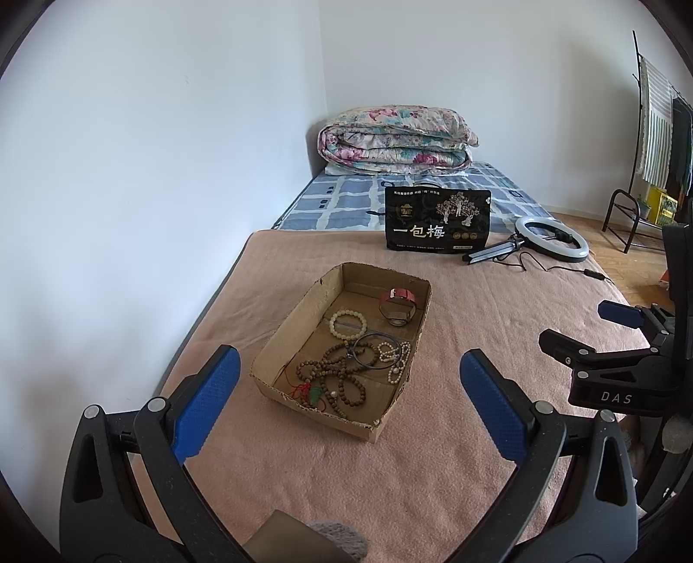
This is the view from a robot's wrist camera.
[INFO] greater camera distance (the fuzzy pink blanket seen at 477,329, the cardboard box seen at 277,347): the fuzzy pink blanket
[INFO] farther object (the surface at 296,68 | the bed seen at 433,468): the surface at 296,68
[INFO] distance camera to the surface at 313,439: 10.9 in
